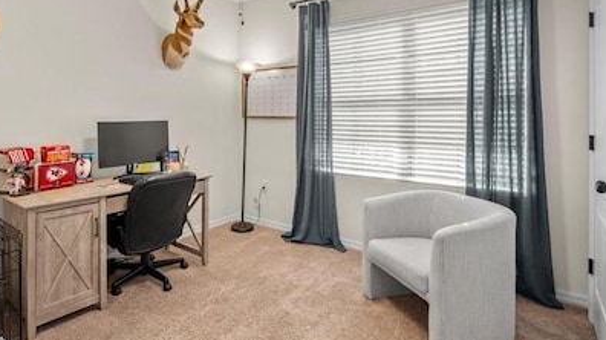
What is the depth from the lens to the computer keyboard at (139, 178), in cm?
289.6
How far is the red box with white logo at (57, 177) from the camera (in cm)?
255.5
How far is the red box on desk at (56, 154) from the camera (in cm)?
262.0
